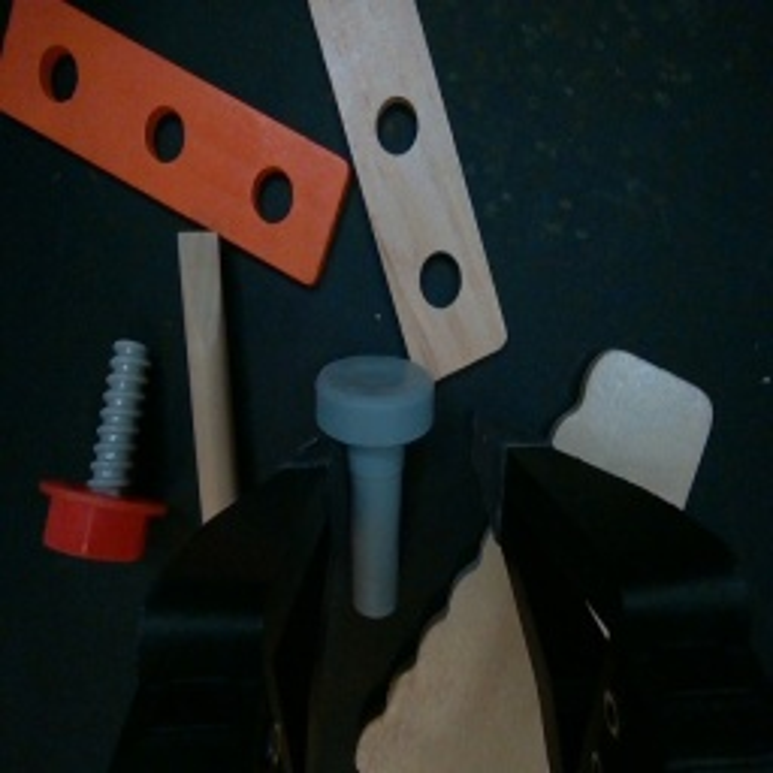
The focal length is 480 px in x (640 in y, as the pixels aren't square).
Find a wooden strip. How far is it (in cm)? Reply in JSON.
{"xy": [375, 58], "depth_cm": 14.2}
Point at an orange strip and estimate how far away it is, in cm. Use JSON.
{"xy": [113, 110], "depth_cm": 14.8}
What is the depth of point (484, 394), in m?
0.149
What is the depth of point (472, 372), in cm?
14.8
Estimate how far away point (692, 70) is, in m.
0.138
